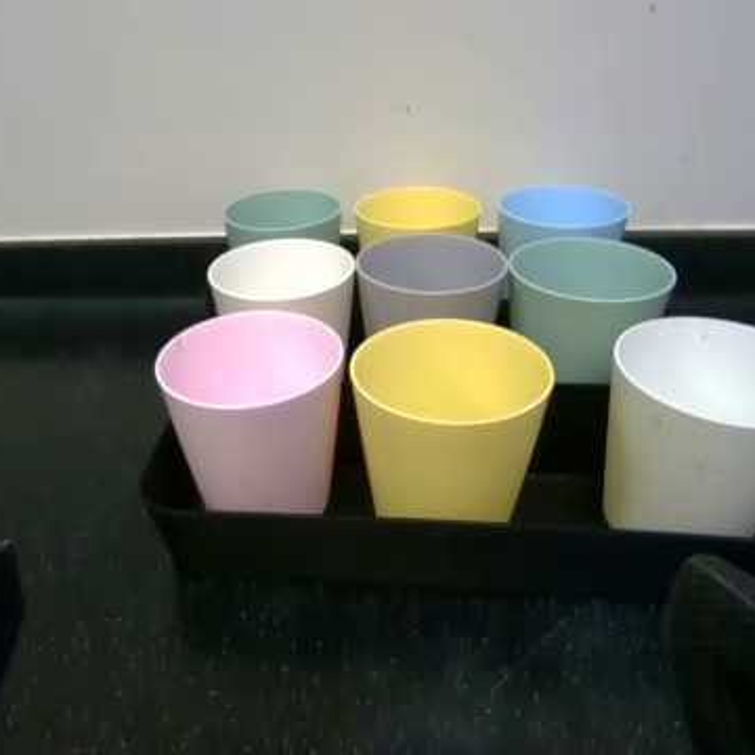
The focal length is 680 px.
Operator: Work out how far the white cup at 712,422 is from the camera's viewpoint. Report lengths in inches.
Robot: 9.2 in.
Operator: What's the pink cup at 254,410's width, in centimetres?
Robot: 6.6 cm.
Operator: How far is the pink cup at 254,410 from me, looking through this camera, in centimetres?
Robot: 24.9 cm.
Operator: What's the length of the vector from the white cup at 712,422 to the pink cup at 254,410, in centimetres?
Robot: 16.0 cm.
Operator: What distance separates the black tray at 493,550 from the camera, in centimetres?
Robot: 26.3 cm.
